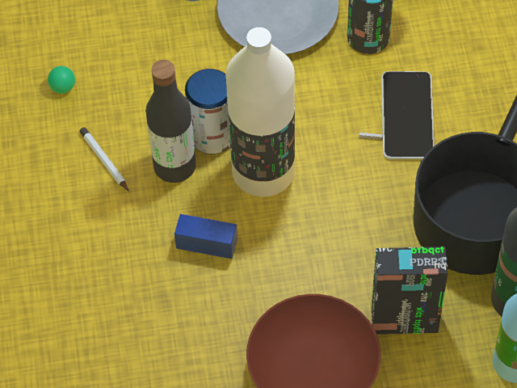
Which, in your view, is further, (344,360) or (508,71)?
(508,71)

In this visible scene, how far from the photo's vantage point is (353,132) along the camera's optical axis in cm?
235.0

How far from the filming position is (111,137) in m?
2.354

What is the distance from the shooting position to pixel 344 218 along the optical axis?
227.8 centimetres

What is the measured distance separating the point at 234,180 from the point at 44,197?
0.872ft

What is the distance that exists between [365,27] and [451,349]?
1.600ft

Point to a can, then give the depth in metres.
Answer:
[208, 110], 2.237 metres

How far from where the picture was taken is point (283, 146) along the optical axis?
2207mm

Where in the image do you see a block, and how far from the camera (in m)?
(206, 236), 2.220 m

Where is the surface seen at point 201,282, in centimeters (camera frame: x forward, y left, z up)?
(223.1, 7.7, -11.9)

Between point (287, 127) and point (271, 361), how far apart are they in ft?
1.006

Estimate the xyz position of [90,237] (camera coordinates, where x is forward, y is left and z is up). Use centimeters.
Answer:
(227.1, 22.9, -5.9)

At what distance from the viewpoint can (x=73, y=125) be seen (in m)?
2.366

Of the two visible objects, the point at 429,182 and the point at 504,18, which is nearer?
the point at 429,182

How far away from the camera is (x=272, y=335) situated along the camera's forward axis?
85.55 inches

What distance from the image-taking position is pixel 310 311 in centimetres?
218.5

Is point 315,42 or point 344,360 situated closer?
point 344,360

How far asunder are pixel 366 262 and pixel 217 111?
11.27 inches

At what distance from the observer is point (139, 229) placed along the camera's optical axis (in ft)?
7.467
